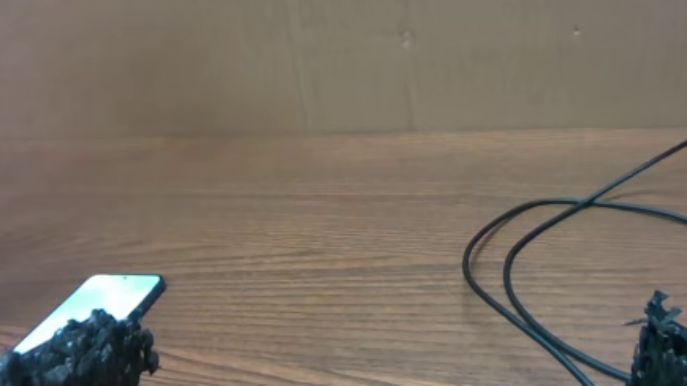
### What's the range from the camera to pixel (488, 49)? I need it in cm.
Somewhere near 57.2 cm.

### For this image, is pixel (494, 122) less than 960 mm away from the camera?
yes

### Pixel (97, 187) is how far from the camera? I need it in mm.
The camera is 663 mm from pixel (97, 187).

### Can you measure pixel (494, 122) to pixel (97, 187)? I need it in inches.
It comes to 19.5 in.

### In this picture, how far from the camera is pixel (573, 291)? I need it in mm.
I'd say 354 mm.

